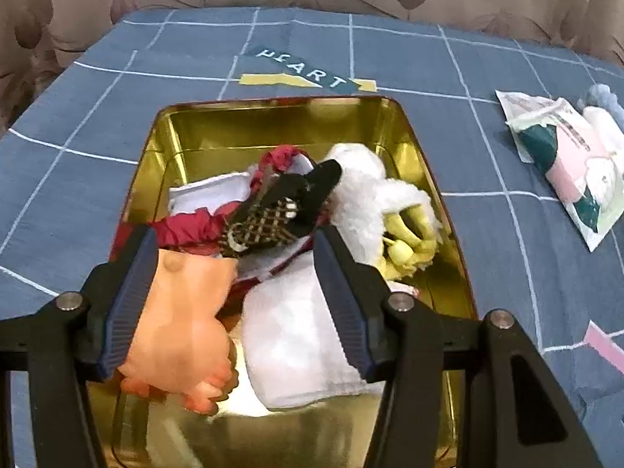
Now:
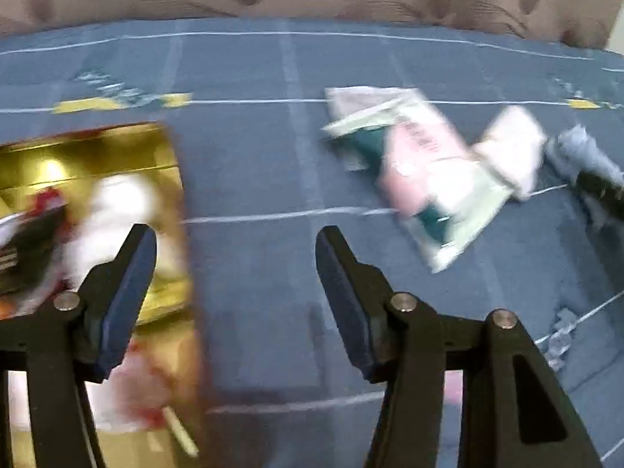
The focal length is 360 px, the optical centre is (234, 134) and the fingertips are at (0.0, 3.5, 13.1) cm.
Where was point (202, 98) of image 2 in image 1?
[386, 86]
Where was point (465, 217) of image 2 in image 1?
[606, 209]
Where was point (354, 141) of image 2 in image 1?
[525, 137]
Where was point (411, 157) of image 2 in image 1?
[571, 153]
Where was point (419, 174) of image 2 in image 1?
[578, 169]
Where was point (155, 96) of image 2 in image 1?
[339, 79]
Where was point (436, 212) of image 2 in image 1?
[587, 202]
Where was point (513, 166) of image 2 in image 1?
out of view
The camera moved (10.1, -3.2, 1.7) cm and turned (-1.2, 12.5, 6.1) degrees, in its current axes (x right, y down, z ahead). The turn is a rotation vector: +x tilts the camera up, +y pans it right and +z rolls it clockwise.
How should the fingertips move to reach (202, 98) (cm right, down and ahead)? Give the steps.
In image 1: (386, 86)
Lens distortion: too large to triangulate
Depth ≈ 33.3 cm
Right of the camera = (x − centre x) × depth ÷ focal length = (202 − 234) × 33.3 ÷ 360 = -3.0 cm
Down from the camera = (y − centre y) × depth ÷ focal length = (98 − 134) × 33.3 ÷ 360 = -3.3 cm
From the fingertips = (right, down, depth) − fingertips = (-3.0, -3.3, 33.3) − (0.0, 3.5, 13.1) = (-3.0, -6.8, 20.2) cm
Between the fingers? no
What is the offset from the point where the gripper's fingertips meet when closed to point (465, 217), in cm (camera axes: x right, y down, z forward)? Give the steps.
In image 1: (606, 209)
Lens distortion: large, but it has little effect on this depth
With the camera's turn undone = (606, 209) rotated by (1.2, -12.5, -6.1) degrees = (475, 160)
Shift in y = 160 − 217 = -57 px
Pixels from centre = 160 − 134 = 26 px
Depth = (focal length × move down − pixels from centre × move ahead) ÷ shift = (360 × (-3.2) − 26 × 1.7) ÷ (-57) = (-1152 − 44.2) ÷ (-57) = -1196.2 ÷ (-57) = 21.0 cm
Right of the camera ≈ 16.3 cm
Down from the camera ≈ 5.8 cm
From the fingertips = (right, down, depth) − fingertips = (16.3, 5.8, 21.0) − (0.0, 3.5, 13.1) = (16.3, 2.3, 7.9) cm
Between the fingers? no
